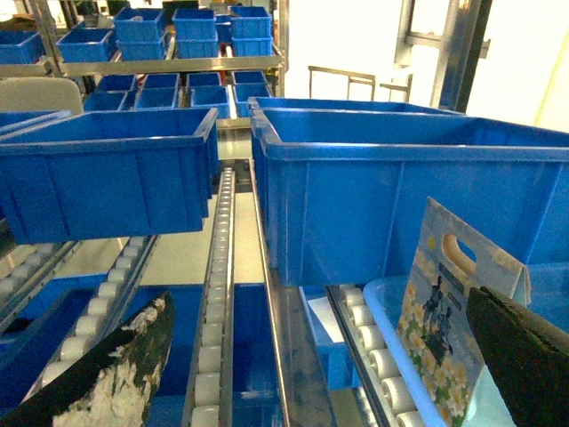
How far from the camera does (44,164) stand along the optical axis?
53.4 cm

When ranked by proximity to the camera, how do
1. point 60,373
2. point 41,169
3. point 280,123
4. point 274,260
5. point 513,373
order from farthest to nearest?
point 280,123
point 41,169
point 274,260
point 60,373
point 513,373

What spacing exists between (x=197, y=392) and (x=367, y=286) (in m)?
0.211

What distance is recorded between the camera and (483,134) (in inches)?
27.66

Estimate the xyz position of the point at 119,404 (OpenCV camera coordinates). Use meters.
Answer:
(-0.036, 0.038, 0.074)

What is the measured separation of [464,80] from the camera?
0.800 metres

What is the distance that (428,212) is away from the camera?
0.313m

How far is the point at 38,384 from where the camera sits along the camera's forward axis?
336 mm

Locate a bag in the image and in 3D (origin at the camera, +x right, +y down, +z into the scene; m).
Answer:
(449,310), at (0.120, 0.069, 0.282)

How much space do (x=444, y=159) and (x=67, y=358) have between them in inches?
17.29

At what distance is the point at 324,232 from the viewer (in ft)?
1.295

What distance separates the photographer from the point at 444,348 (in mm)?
287

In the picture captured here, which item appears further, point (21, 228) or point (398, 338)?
point (21, 228)

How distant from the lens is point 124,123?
2.934ft

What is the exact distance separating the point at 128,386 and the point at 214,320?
1.154 feet

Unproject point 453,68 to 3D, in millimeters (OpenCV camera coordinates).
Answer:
(357, -349, 811)

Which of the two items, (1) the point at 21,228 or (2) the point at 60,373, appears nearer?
(2) the point at 60,373

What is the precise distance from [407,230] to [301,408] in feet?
0.745
